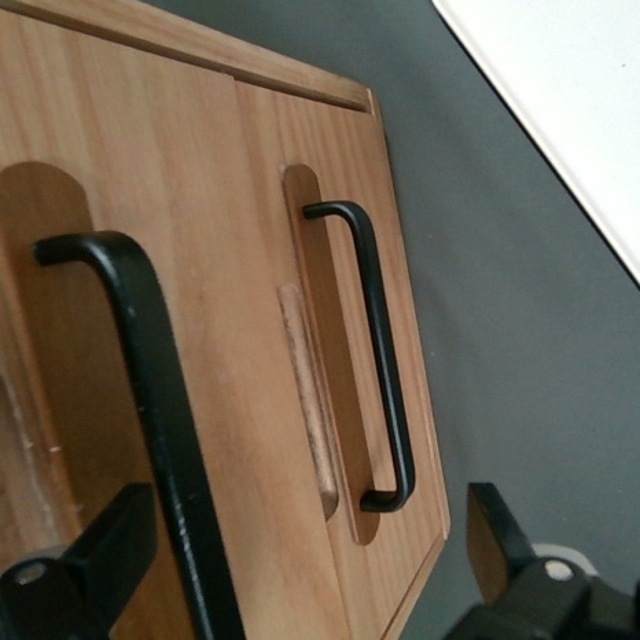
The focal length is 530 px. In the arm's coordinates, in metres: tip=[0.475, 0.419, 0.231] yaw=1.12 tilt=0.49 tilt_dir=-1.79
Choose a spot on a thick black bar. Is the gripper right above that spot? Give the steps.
Thick black bar: pixel (155, 393)
Where the gripper would land: (492, 310)
Gap right in the image: about -0.029 m
Gap up in the image: about 0.036 m (as if seen from straight overhead; perspective puts the point's pixel below the landing spot)
Image right, in the arm's axes = (cos(yaw), sin(yaw)) = (cos(1.12), sin(1.12)) = (0.436, 0.900)
Image up, in the arm's axes = (-sin(yaw), cos(yaw)) = (-0.900, 0.436)
Move = gap right * image right + gap up * image up = -0.029 * (0.436, 0.900) + 0.036 * (-0.900, 0.436) = (-0.045, -0.010) m
New position = tip + move = (0.475, 0.419) + (-0.045, -0.010) = (0.430, 0.409) m
Length of the move = sqrt((-0.045)^2 + (-0.010)^2) = 0.046 m
Lined up (within 0.02 m)? 0.046 >= 0.02, so no
